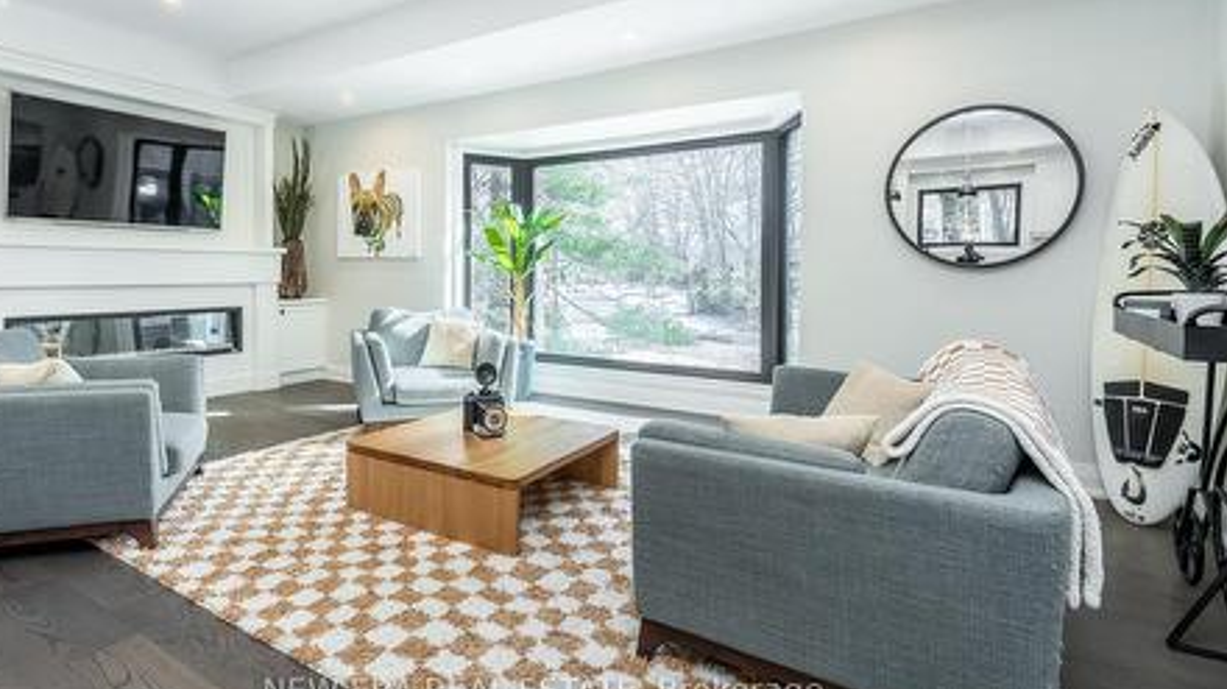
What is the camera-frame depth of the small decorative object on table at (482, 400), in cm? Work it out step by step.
Opposite edges: (485, 362), (485, 438)
Physical size across the view ≈ 37.2 cm
Size in the image = 438 - 362 = 76 px
Focal length ≈ 630 px
Distance from the camera = focal length × physical size / size in the image = 630 × 37.2 / 76 = 308.4 cm
